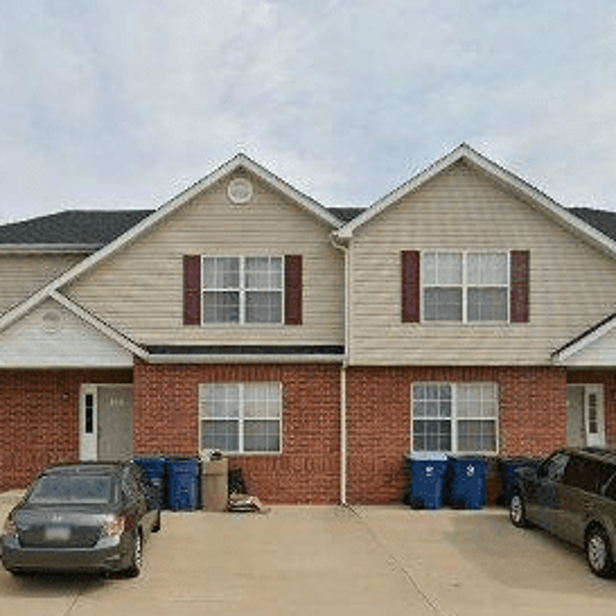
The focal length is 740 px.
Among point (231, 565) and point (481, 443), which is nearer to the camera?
point (231, 565)

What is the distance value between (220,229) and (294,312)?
2758mm

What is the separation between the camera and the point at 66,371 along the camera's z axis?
17.5m

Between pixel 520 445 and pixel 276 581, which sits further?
pixel 520 445

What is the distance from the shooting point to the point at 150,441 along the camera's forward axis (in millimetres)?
16555

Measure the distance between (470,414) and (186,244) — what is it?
7.95m

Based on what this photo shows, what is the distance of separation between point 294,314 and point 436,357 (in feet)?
11.5

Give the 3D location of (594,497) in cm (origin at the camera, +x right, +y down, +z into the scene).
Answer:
(418, 286, 1128)

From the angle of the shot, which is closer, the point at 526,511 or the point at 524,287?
the point at 526,511

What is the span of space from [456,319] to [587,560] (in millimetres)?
7688

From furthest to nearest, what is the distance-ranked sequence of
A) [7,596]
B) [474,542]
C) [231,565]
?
1. [474,542]
2. [231,565]
3. [7,596]

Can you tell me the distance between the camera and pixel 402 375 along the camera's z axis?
58.6ft

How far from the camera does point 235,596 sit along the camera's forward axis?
893 centimetres

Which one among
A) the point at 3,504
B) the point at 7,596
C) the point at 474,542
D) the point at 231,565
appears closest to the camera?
the point at 7,596

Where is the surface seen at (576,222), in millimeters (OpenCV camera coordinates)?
(6126, -1824, 18867)

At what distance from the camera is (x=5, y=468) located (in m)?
16.9

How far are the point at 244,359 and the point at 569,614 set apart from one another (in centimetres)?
977

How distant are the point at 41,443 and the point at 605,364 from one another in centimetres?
1330

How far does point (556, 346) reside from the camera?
1826cm

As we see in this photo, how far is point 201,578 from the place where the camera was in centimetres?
973

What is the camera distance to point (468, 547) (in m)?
12.5

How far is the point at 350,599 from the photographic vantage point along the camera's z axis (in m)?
9.09

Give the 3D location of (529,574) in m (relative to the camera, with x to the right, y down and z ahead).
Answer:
(3.19, 3.92, 10.82)
